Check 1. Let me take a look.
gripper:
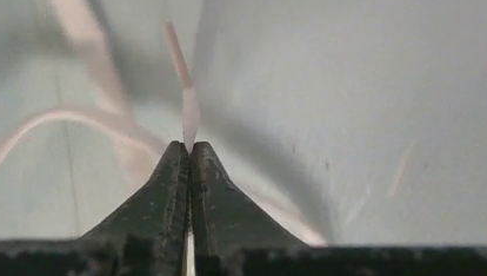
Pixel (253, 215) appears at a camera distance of 93 millimetres.
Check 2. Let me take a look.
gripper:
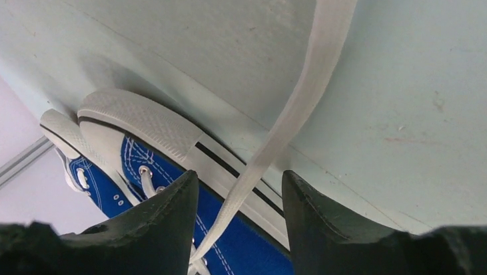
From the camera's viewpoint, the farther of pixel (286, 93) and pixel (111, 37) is pixel (111, 37).
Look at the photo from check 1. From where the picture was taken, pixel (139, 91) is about 162 millimetres away.
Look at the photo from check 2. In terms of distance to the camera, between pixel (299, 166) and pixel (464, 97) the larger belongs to pixel (299, 166).
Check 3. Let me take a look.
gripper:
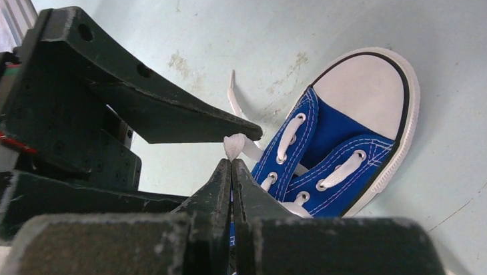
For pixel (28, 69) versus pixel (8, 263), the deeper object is pixel (28, 69).
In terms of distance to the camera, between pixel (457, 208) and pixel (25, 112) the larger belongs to pixel (457, 208).
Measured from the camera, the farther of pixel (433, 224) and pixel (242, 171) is pixel (433, 224).
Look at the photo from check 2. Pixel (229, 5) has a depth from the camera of 98 millimetres.
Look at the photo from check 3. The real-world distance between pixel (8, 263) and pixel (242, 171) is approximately 92 millimetres.
